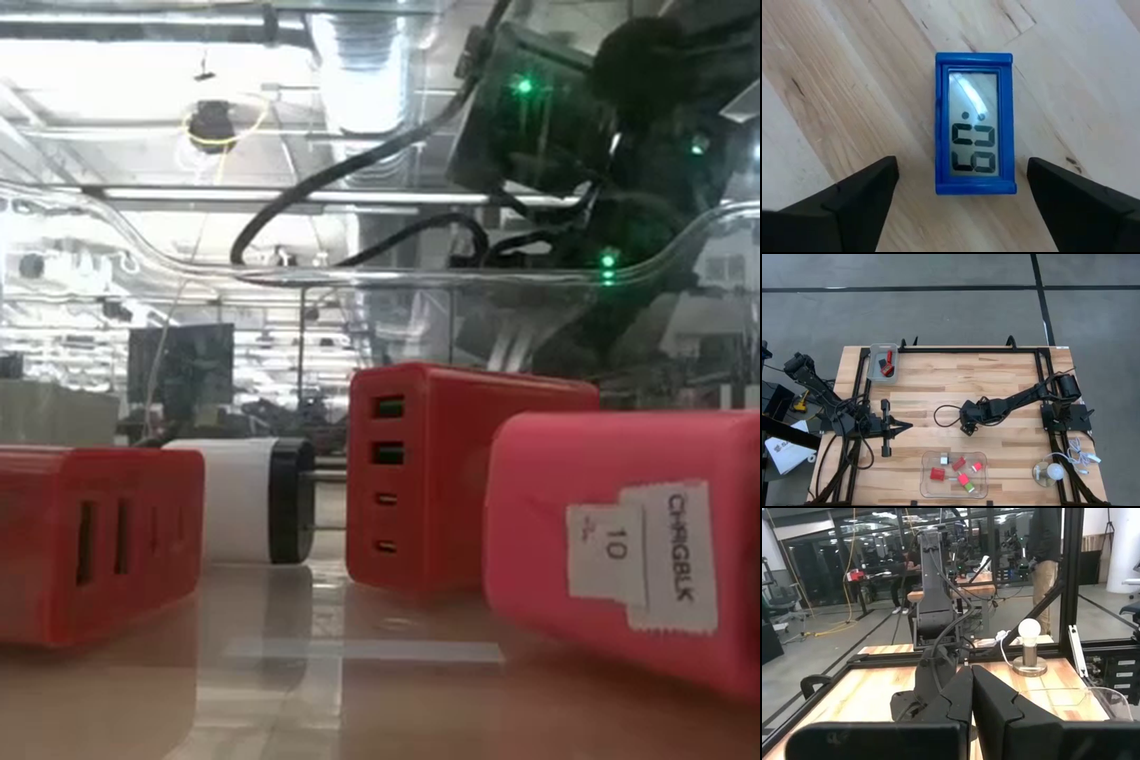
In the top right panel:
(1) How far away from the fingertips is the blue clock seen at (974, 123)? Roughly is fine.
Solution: roughly 3 cm
